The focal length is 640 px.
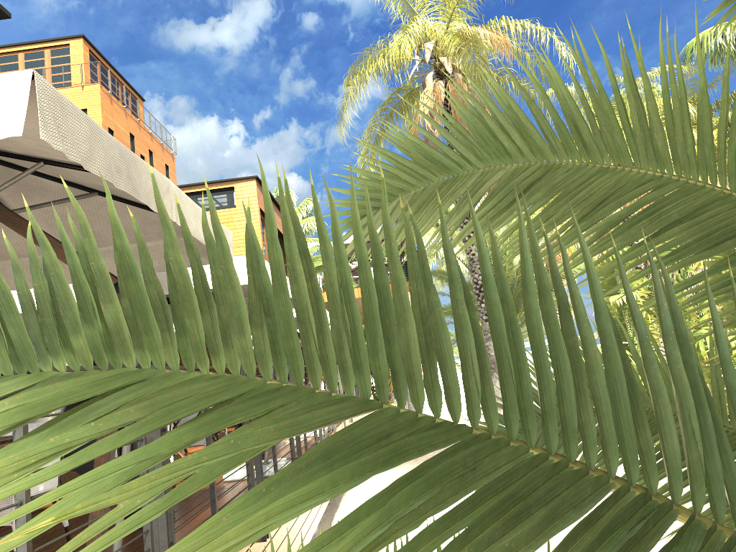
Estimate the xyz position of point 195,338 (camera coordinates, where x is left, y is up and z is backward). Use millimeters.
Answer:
(187, -81, -691)

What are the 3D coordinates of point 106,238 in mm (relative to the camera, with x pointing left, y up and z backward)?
(1719, 163, -4181)

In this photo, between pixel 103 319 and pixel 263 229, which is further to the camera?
pixel 263 229

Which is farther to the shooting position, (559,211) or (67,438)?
(559,211)

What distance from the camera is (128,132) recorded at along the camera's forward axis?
31.9 metres

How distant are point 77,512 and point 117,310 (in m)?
0.35

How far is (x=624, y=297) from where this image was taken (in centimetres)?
857

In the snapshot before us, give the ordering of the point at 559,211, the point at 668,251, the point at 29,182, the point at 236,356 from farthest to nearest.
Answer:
1. the point at 668,251
2. the point at 29,182
3. the point at 559,211
4. the point at 236,356

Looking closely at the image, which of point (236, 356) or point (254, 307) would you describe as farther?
point (254, 307)

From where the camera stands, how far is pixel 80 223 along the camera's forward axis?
32.3 inches

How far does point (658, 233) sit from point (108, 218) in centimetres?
350

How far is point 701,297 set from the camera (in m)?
1.09

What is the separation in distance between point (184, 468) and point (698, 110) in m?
1.19

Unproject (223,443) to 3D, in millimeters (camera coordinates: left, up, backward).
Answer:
(109, -136, -481)

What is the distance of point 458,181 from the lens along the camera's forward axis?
1.72 meters

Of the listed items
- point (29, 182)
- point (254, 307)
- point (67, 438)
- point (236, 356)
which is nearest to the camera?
point (67, 438)

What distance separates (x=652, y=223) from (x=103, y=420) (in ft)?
3.41

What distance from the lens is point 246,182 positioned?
1970cm

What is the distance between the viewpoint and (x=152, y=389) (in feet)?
2.07

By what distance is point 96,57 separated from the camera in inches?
1276

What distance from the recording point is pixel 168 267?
0.79m

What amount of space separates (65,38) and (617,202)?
34.9 meters

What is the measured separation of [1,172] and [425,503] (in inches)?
146
